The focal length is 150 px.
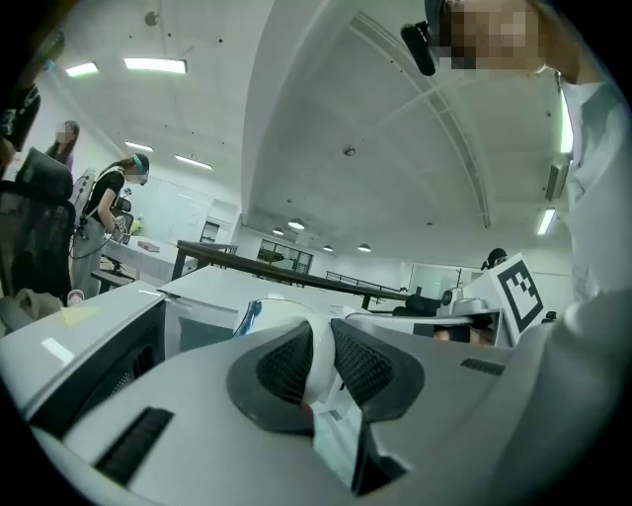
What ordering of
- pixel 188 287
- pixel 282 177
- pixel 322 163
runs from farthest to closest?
1. pixel 282 177
2. pixel 322 163
3. pixel 188 287

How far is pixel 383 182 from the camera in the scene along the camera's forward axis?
3.24m

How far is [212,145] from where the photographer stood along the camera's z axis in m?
3.23

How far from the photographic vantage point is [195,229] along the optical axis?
3.83 meters

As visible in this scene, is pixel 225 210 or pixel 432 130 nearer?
pixel 432 130

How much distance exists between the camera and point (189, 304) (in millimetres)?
148

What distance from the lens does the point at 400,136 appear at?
2.00 meters

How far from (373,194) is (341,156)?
56.95 inches

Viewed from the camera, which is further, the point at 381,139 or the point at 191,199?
the point at 191,199

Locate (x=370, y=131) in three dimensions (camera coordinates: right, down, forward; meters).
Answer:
(0.942, -2.040, 2.120)

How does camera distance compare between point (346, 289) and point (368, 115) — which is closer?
point (346, 289)

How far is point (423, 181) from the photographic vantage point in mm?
2729

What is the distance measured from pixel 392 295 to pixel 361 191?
317.8cm

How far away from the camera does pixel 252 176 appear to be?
2.06 meters

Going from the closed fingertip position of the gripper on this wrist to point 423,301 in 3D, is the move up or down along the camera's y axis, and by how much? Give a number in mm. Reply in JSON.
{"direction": "down", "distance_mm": 425}

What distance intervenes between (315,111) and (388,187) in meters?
2.40

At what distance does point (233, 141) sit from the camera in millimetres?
3093

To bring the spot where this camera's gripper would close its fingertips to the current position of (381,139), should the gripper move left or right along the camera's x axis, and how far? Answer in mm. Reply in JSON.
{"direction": "right", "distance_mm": 1157}

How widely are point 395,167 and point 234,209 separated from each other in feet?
16.37

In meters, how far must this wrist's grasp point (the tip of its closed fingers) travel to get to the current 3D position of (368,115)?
2.88

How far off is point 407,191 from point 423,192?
386 mm

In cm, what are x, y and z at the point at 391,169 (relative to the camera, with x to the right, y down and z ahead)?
(161.5, -171.7, 280.1)

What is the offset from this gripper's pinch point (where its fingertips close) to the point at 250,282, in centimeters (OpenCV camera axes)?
(-18.2, 3.4, 25.7)

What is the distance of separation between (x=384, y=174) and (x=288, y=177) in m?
2.56

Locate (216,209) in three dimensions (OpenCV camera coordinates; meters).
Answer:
(-3.374, -1.347, 4.400)

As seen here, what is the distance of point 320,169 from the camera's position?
3.44 meters

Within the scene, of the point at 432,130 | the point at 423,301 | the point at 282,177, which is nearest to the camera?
the point at 423,301
